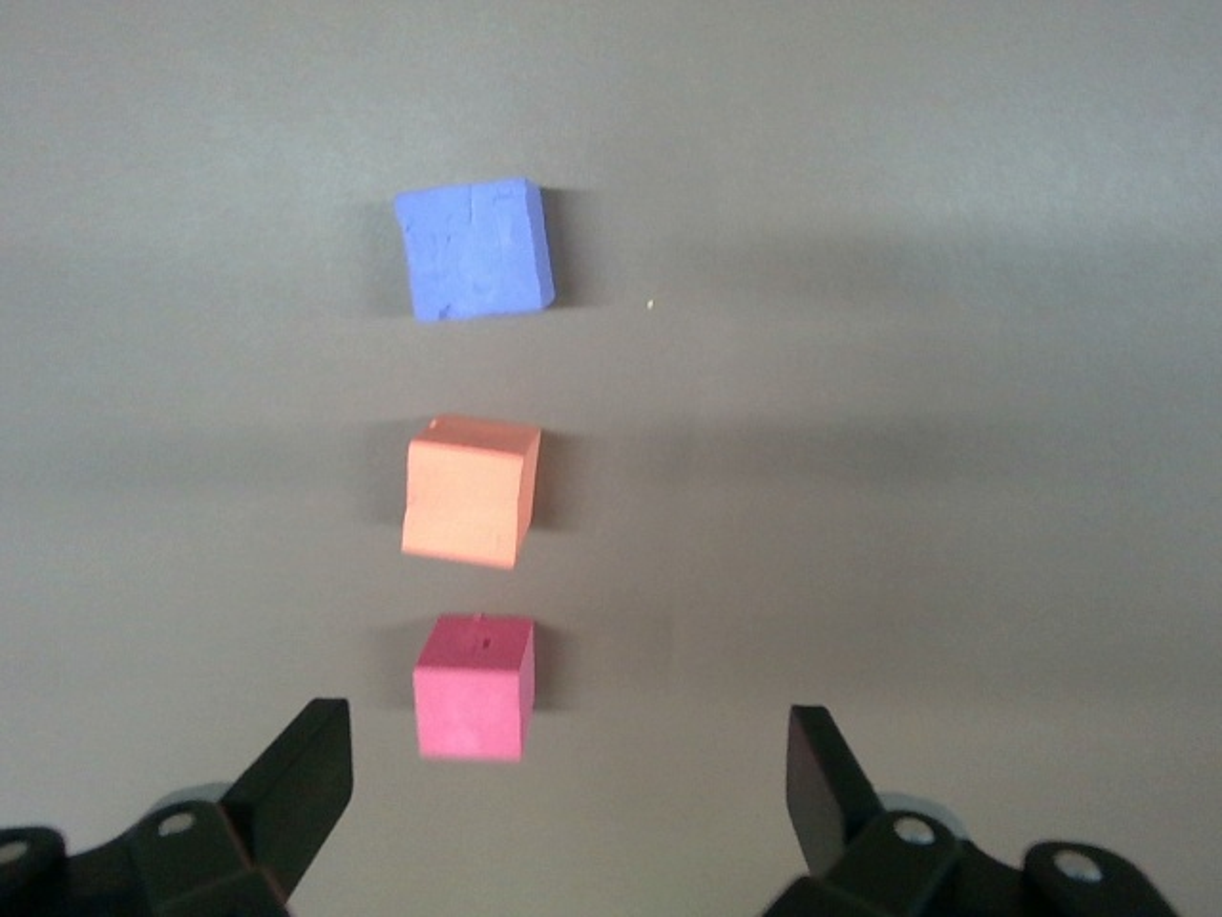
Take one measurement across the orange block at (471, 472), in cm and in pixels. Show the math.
True span ≈ 8.1 cm
Endpoints: (461, 562), (477, 420)
Span in pixels = √((477 − 461)² + (562 − 420)²) = 143 px
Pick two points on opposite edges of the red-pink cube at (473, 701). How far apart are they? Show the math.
True span ≈ 8.3 cm
Endpoints: (473, 616), (473, 759)
Span in pixels = 759 − 616 = 143 px
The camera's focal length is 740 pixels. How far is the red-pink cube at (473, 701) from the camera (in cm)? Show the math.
Depth = focal length × true span ÷ span in pixels = 740 × 8.3 ÷ 143 = 43.0 cm
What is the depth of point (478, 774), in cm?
50.3
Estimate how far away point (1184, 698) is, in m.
0.471
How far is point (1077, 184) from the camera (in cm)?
37.9
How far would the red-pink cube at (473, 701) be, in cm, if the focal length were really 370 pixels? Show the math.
Depth = focal length × true span ÷ span in pixels = 370 × 8.3 ÷ 143 = 21.5 cm
